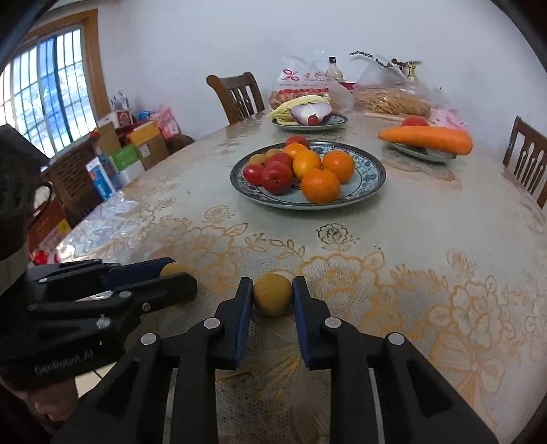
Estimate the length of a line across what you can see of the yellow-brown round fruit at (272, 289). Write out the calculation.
Physical size ≈ 2.4 cm
Opposite edges: (272, 273), (272, 316)
Size in pixels = 316 - 273 = 43 px
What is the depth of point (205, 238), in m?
0.180
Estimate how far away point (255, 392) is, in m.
0.083
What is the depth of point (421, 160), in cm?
26.5
